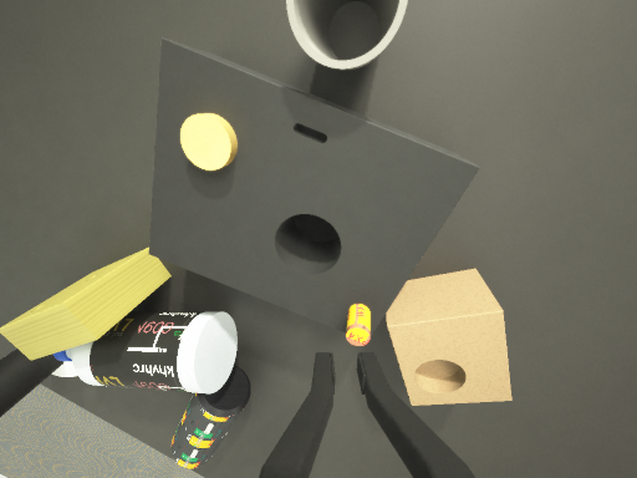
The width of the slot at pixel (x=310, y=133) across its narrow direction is 0.005m.
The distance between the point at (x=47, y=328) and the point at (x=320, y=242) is 0.201m.
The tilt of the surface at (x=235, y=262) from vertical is 90°.
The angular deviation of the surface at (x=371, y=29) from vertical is 90°.
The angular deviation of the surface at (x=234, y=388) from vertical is 0°.
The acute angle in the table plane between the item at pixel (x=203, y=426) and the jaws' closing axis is 64°.
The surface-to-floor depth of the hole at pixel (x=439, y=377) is 0.012m.
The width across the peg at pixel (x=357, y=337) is 0.014m.
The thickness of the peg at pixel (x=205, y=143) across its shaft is 0.027m.
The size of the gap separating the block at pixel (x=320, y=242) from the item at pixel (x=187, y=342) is 0.060m.
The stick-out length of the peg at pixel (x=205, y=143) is 0.008m.
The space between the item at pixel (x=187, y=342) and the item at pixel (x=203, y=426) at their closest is 0.011m.
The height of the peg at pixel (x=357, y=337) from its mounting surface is 0.021m.
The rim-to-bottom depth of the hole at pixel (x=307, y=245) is 0.046m.
